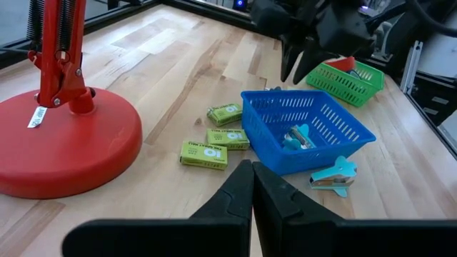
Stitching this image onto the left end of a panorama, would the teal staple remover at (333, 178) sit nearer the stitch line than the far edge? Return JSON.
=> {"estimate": "yes"}
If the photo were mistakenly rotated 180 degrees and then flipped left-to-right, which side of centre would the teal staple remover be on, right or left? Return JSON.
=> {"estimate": "right"}
